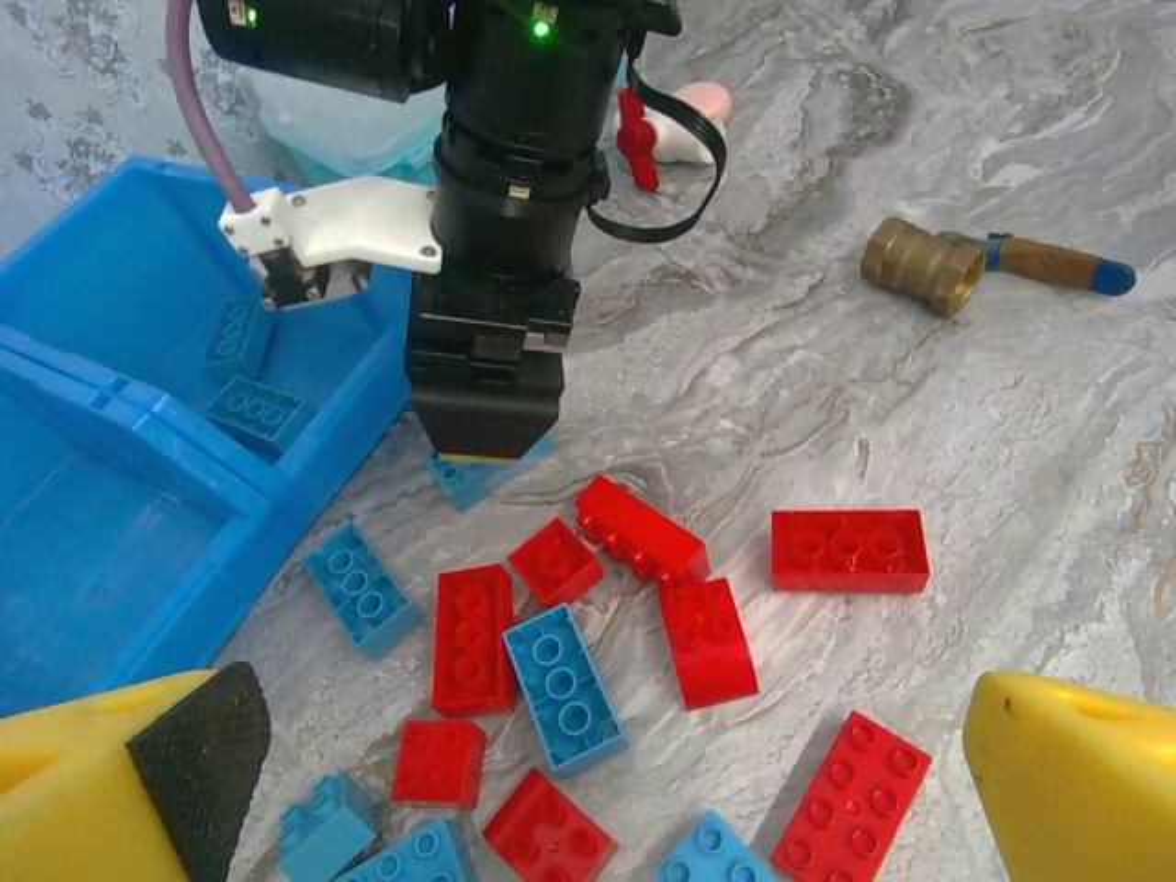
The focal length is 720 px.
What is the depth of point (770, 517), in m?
0.351
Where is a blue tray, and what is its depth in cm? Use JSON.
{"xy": [153, 524], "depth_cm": 42.5}
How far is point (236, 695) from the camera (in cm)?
8.8
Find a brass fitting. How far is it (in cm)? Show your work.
Position in the image: (908, 261)
Endpoints: (869, 240), (972, 288)
Span in pixels = sqrt((972 - 869)^2 + (288 - 240)^2) = 114 px
Actual span: about 6.1 cm
Distance = focal length * actual span / span in pixels = 720 * 6.1 / 114 = 38.5 cm
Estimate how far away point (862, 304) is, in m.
0.417
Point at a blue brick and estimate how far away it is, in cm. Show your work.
Position in the image: (577, 724)
Endpoints: (531, 620), (594, 764)
Span in pixels = sqrt((594 - 531)^2 + (764 - 620)^2) = 157 px
Actual span: about 6.6 cm
Distance = focal length * actual span / span in pixels = 720 * 6.6 / 157 = 30.3 cm
